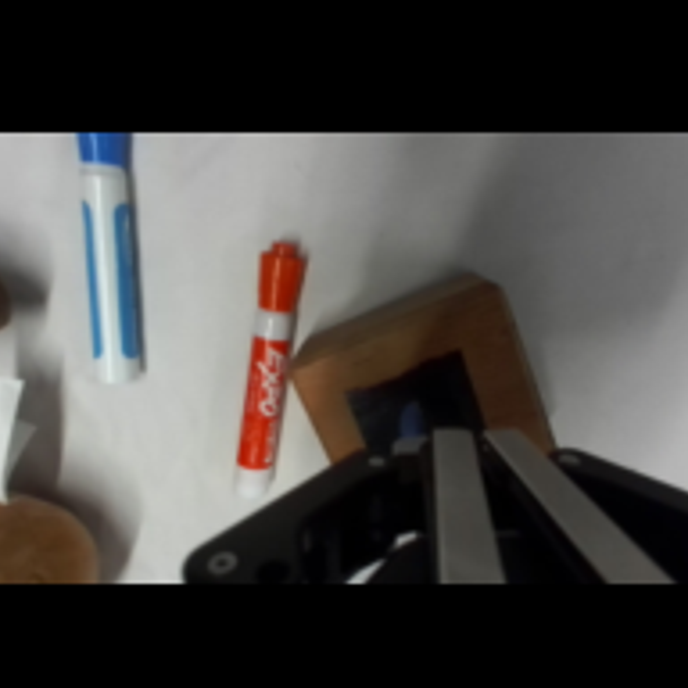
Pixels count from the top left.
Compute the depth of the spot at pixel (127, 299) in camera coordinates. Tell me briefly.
Looks like 7.6 inches.

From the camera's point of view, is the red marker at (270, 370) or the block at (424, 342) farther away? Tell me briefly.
Looks like the red marker.

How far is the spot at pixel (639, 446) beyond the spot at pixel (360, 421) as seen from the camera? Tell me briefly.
My estimate is 1.2 inches.

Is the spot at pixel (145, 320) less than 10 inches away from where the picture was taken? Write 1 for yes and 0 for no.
1

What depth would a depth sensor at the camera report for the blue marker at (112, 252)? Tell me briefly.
The depth is 7.3 inches.

